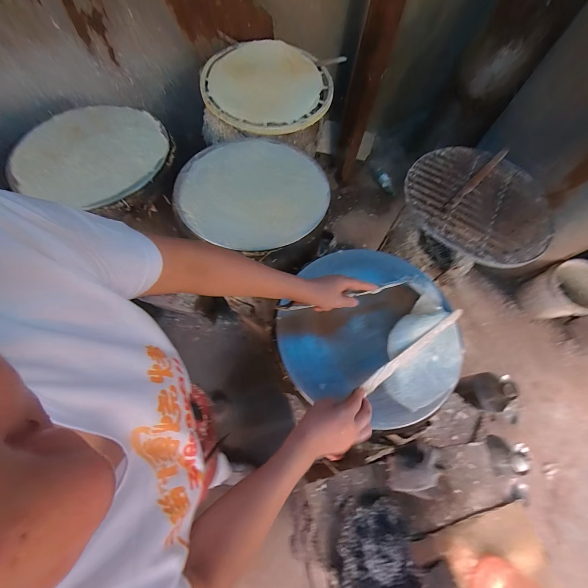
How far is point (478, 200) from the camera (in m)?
0.70
